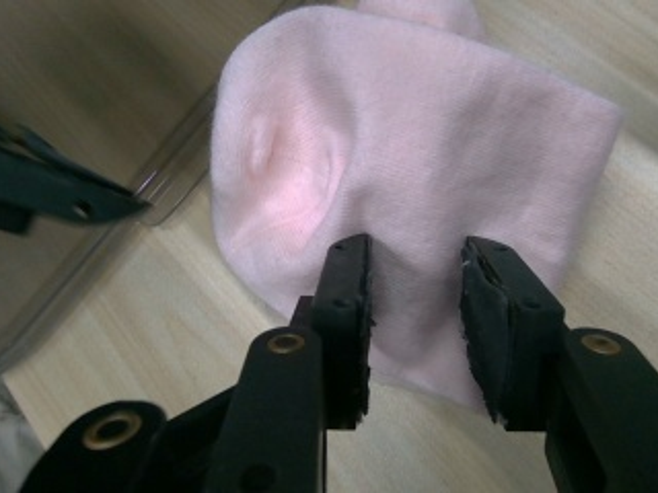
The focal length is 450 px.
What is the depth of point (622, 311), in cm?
11.2
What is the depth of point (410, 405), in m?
0.123
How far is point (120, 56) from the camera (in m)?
0.166
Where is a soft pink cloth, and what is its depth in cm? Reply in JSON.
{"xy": [397, 136], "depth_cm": 8.1}
